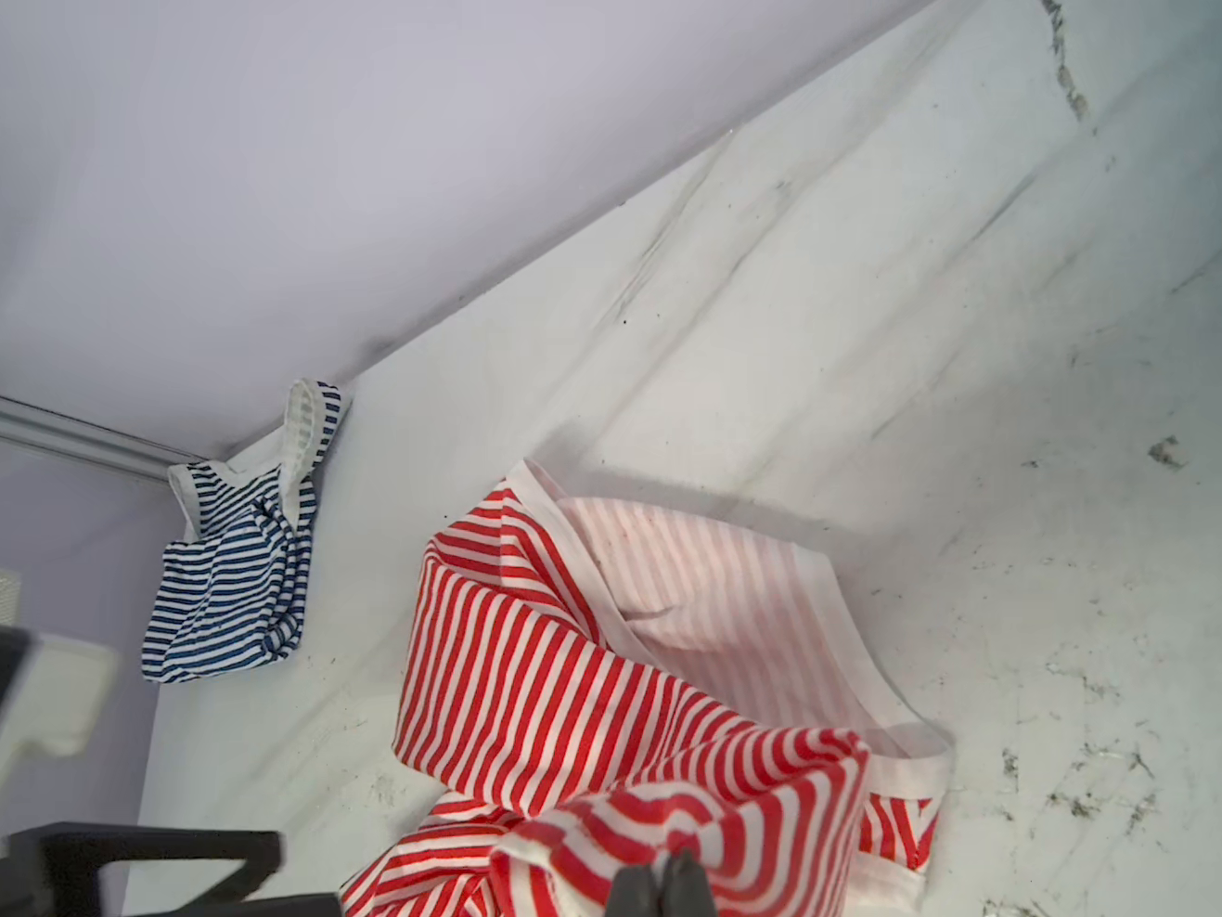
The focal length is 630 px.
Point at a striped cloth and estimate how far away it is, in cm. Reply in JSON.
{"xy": [649, 702], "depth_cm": 25.0}
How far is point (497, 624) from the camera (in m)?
0.290
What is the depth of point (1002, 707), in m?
0.214
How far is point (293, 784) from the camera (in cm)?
45.8
